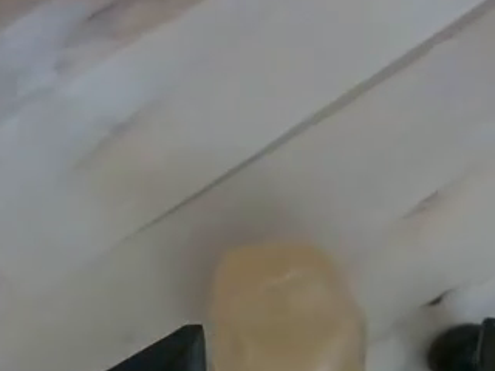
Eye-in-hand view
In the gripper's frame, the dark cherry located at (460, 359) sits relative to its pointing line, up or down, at 1.3 inches down.
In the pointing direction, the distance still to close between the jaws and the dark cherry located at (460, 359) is 1.9 inches.
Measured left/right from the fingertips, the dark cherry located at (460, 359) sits 1.8 inches right.
